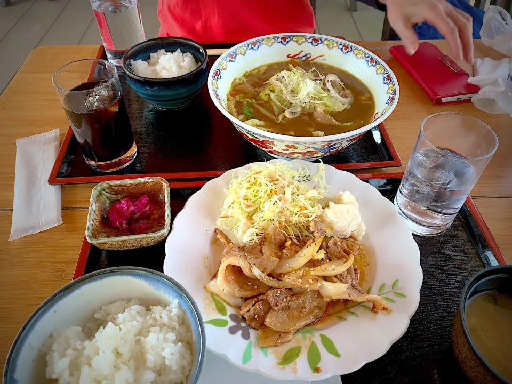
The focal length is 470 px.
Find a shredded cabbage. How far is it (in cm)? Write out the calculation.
Pixel: (272, 201)
Opposite edges: (217, 221), (326, 186)
Span in pixels = sqrt((326 - 217)^2 + (221 - 186)^2) = 114 px
Real span ≈ 10.5 cm
Distance from the camera = focal length * real span / span in pixels = 470 * 10.5 / 114 = 43.3 cm
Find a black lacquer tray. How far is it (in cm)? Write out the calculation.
Pixel: (200, 145)
Opposite edges: (61, 145), (394, 148)
Span in pixels = sqrt((394 - 61)^2 + (148 - 145)^2) = 333 px
Real span ≈ 36.2 cm
Distance from the camera = focal length * real span / span in pixels = 470 * 36.2 / 333 = 51.1 cm
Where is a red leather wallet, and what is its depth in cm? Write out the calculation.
Pixel: (436, 74)
Opposite edges: (394, 46), (470, 100)
Span in pixels = sqrt((470 - 394)^2 + (100 - 46)^2) = 93 px
Real span ≈ 11.7 cm
Distance from the camera = focal length * real span / span in pixels = 470 * 11.7 / 93 = 59.1 cm
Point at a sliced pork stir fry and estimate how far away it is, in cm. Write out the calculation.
Pixel: (288, 281)
Opposite edges: (205, 287), (360, 274)
Span in pixels = sqrt((360 - 205)^2 + (287 - 274)^2) = 156 px
Real span ≈ 12.5 cm
Distance from the camera = focal length * real span / span in pixels = 470 * 12.5 / 156 = 37.7 cm
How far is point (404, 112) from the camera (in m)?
0.560
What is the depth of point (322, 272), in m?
0.370
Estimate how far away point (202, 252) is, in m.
0.404
